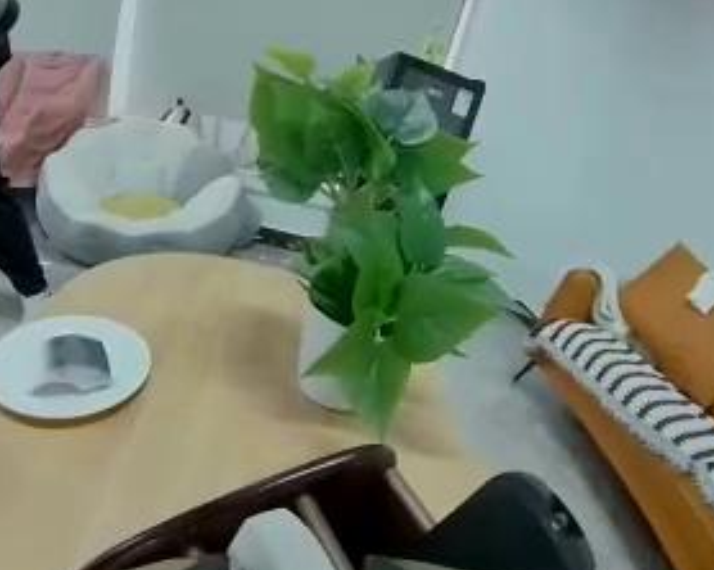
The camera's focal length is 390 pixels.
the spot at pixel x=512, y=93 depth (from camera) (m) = 2.06
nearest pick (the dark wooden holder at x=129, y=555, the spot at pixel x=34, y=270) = dark wooden holder at x=129, y=555
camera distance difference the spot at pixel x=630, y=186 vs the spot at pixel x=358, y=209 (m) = 1.66
